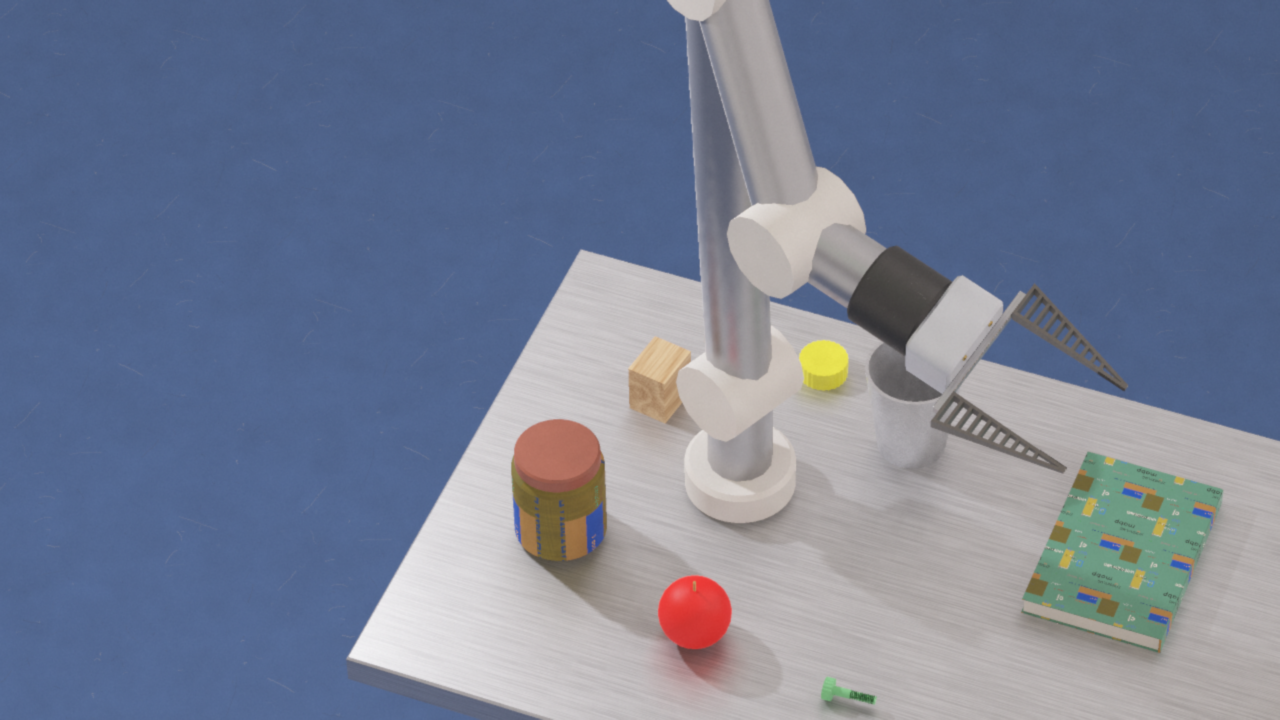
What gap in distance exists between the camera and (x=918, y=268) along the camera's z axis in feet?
10.881

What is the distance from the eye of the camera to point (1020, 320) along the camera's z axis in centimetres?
332.4

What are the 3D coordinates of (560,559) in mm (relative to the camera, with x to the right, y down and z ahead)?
(-68, 170, 3694)

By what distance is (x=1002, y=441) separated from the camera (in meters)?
3.288

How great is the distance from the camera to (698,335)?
3.881m

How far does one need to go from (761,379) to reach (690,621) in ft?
0.696

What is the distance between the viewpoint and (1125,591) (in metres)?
3.644

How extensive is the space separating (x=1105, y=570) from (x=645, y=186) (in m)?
1.678

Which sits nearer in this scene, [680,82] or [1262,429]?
[1262,429]

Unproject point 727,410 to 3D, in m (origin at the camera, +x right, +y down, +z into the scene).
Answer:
(0.073, 0.042, 3.622)

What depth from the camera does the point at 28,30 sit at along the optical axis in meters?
5.458

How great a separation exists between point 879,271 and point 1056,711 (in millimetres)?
477

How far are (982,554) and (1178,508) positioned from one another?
173mm

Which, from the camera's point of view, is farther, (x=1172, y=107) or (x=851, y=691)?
(x=1172, y=107)

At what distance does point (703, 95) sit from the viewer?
3.408 metres

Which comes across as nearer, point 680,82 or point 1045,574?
point 1045,574

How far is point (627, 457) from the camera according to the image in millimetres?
3782
